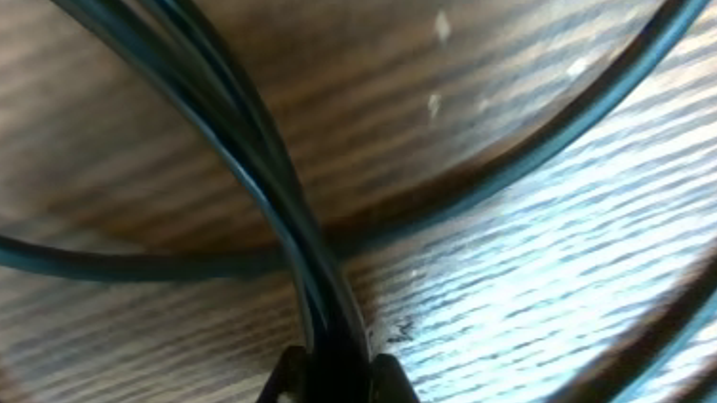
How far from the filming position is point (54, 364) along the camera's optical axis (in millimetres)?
103

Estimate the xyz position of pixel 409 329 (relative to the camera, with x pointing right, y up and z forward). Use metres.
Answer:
(0.008, -0.020, 0.100)

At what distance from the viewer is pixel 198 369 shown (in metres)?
0.10

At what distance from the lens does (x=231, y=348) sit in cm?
10.2

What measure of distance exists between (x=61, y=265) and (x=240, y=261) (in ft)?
0.09

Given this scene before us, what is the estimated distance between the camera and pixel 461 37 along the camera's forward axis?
83mm

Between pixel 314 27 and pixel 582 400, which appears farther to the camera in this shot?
pixel 582 400

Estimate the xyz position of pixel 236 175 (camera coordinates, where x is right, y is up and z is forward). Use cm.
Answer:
(-1.7, 0.4, 8.8)

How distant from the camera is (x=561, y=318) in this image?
10.0cm

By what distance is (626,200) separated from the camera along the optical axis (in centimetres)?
9.2

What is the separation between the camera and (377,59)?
0.276 ft

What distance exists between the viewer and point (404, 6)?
8.1cm

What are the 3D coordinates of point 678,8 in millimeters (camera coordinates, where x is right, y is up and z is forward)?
(43, 26, 81)

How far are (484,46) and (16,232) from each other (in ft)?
0.24

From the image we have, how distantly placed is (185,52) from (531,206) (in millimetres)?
54

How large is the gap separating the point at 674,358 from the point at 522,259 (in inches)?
1.28

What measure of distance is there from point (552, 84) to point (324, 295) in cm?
4.5

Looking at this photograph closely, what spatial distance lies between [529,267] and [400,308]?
2.1cm

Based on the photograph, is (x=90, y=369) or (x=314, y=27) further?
(x=90, y=369)

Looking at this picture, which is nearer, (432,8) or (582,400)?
(432,8)

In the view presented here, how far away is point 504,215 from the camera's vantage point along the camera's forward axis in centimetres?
9.3
